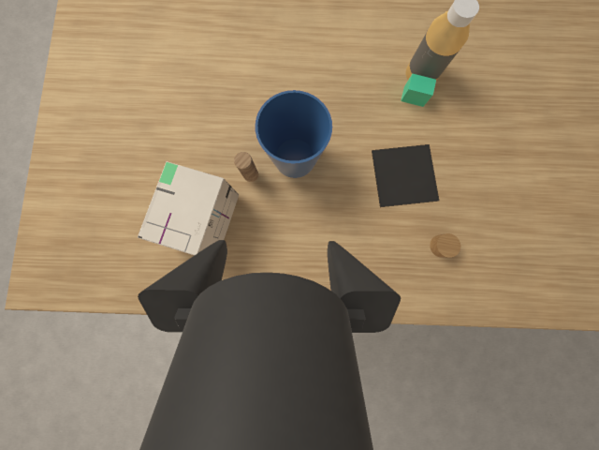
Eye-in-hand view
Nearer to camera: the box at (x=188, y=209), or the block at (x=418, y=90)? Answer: The box is closer.
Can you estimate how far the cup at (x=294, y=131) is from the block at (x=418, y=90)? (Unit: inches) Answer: About 7.5 inches, straight-line.
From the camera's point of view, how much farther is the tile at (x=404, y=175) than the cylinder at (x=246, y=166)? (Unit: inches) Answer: Just about 2.3 inches.
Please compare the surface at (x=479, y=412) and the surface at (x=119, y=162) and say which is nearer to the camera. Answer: Pretty sure it's the surface at (x=119, y=162).
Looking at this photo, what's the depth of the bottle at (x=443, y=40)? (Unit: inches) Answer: 13.1 inches, roughly.
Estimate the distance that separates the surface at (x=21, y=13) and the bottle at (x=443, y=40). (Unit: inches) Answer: Just about 89.9 inches.
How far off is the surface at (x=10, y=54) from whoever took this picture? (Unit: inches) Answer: Depth: 56.5 inches.
